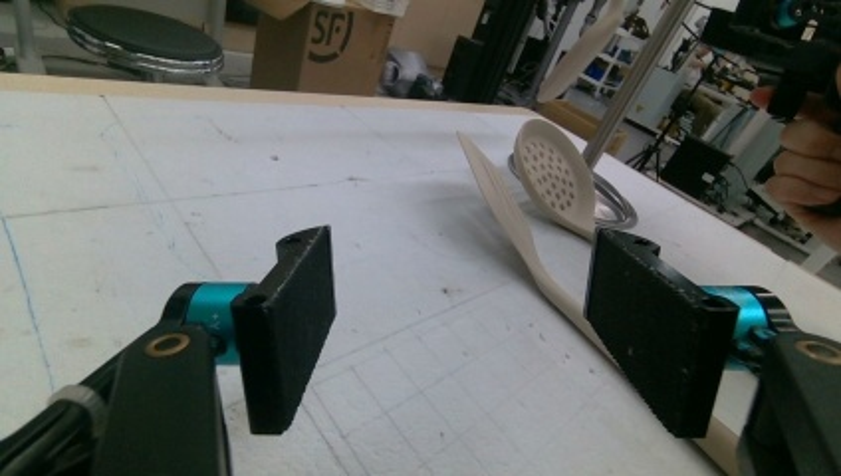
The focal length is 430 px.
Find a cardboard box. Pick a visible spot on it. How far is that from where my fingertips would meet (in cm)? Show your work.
Where the fingertips would meet: pixel (457, 266), depth: about 11.4 cm
Cardboard box: pixel (320, 44), depth: about 165.0 cm
Forward = object depth - fingertip depth = 165.0 - 11.4 = 153.6 cm
Right of the fingertips: about -39.6 cm
Down from the fingertips: about -75.2 cm
Distance = sqrt(forward^2 + right^2 + down^2) = sqrt(153.6^2 + (-39.6)^2 + (-75.2)^2) = 175.5 cm
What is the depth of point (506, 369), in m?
0.211
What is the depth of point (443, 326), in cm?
22.1
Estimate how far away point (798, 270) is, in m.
0.518
